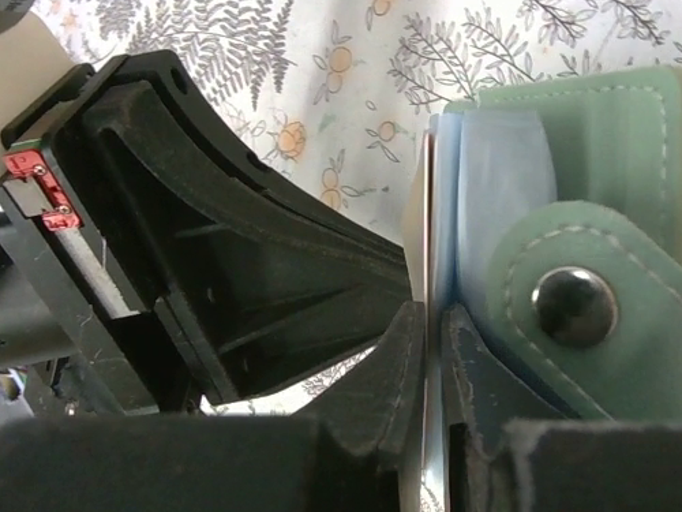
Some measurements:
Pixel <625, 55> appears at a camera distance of 6.6 inches.
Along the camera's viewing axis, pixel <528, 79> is 7.5 inches out.
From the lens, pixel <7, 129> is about 5.7 inches away.
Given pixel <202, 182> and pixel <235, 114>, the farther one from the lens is pixel <235, 114>.
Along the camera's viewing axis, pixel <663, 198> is 4.5 inches out.
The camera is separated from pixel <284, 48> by 11.0 inches.
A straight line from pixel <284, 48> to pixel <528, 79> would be 5.2 inches long.
